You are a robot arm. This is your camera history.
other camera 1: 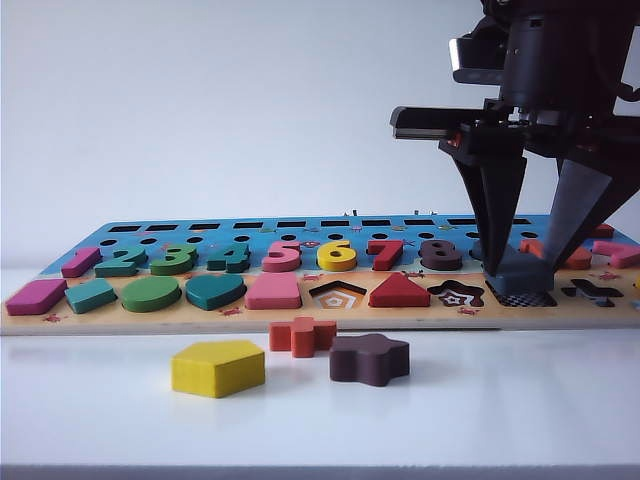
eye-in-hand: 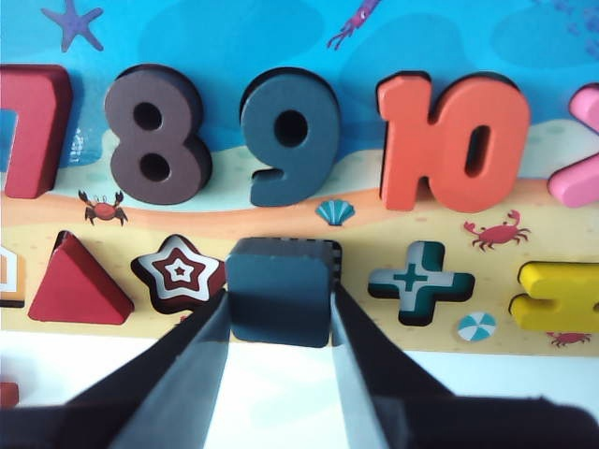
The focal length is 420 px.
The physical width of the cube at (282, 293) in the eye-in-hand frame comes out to three centimetres.
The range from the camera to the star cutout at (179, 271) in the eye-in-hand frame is fifteen centimetres.
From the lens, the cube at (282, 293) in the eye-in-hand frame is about twelve centimetres away.
